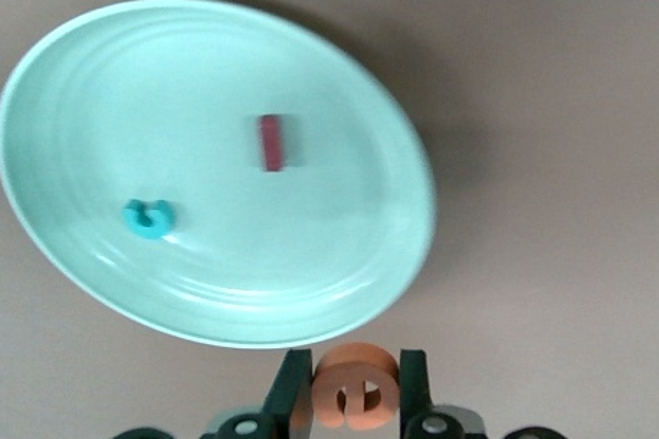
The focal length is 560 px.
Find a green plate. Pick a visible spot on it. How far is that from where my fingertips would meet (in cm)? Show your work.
Where the fingertips would meet: at (353, 381), depth: about 16.4 cm
Green plate: at (169, 102), depth: about 25.2 cm
Forward = object depth - fingertip depth = 25.2 - 16.4 = 8.8 cm
Right of the fingertips: about -8.9 cm
Down from the fingertips: about -9.3 cm
Distance = sqrt(forward^2 + right^2 + down^2) = sqrt(8.8^2 + (-8.9)^2 + (-9.3)^2) = 15.6 cm
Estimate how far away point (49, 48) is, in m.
0.216
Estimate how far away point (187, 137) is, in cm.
26.3
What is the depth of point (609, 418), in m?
0.378
